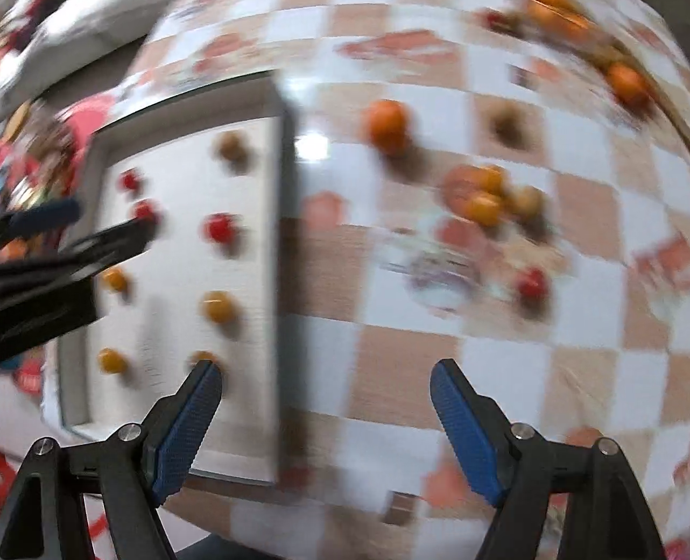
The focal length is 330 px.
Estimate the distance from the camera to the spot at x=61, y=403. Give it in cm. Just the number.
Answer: 19.8
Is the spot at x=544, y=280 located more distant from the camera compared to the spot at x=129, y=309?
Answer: no
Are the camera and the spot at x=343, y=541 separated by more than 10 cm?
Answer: yes
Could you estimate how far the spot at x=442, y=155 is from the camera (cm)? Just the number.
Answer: 22.1
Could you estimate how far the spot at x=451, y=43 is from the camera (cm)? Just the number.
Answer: 23.6
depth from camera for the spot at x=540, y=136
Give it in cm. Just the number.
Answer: 21.2
